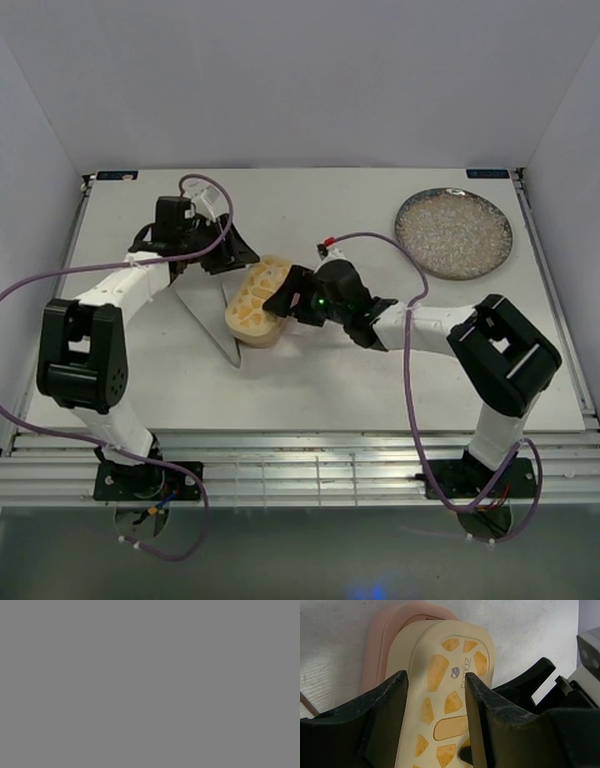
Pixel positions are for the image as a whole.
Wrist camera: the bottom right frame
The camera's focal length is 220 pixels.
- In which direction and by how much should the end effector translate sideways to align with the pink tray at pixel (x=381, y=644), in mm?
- 51 millimetres left.
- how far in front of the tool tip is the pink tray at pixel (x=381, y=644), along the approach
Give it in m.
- 0.049 metres.
